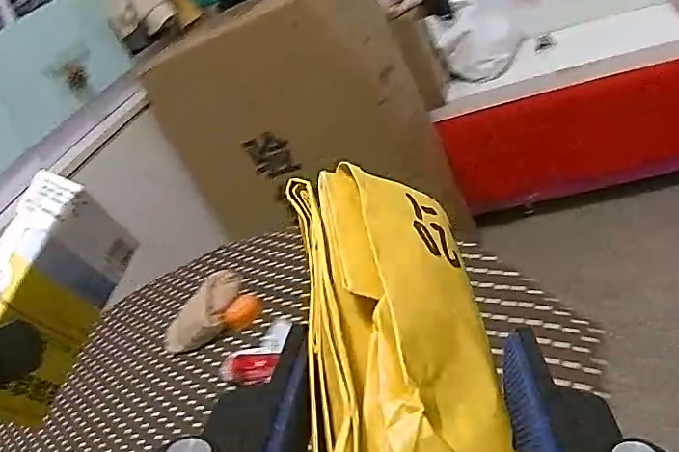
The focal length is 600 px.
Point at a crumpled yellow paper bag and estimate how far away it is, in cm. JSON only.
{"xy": [401, 392], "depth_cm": 8.9}
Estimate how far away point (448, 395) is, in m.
0.095
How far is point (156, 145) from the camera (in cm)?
119.1
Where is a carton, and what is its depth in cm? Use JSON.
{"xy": [44, 277], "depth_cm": 17.5}
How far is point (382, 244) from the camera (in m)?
0.110
